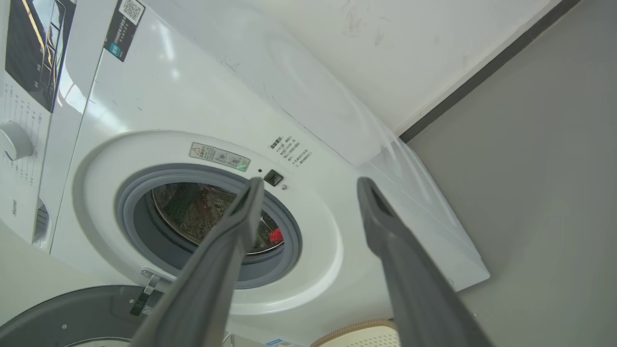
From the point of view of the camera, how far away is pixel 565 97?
0.55 metres

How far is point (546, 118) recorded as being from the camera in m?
0.56

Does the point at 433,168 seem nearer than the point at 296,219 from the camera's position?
No

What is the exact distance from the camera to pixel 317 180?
0.33m

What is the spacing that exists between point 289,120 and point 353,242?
240mm

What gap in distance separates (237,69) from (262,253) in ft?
1.50

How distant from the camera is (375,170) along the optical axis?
37.5 centimetres

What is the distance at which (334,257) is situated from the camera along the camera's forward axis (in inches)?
18.08

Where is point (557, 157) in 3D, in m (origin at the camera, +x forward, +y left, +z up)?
(0.500, -0.553, 0.029)

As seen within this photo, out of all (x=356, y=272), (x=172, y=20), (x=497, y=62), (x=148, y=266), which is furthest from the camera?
(x=497, y=62)

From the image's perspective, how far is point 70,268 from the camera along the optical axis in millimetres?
514

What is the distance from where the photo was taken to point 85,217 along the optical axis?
42.9cm

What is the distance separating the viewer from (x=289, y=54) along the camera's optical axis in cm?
50.1

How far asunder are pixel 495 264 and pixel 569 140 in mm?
324

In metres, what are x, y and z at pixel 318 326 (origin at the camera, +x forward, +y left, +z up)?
(0.607, -0.030, -0.402)

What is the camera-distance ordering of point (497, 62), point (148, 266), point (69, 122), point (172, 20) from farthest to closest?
point (497, 62)
point (148, 266)
point (69, 122)
point (172, 20)

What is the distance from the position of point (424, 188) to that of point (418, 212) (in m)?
0.21

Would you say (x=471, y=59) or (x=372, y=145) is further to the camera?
(x=471, y=59)

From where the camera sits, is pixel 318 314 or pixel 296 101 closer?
pixel 296 101

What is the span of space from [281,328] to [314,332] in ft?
0.29

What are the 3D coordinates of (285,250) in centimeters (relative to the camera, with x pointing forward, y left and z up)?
(45.6, 4.1, -15.3)

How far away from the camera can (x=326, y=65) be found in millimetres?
807

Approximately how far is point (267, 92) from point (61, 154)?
12.73 inches
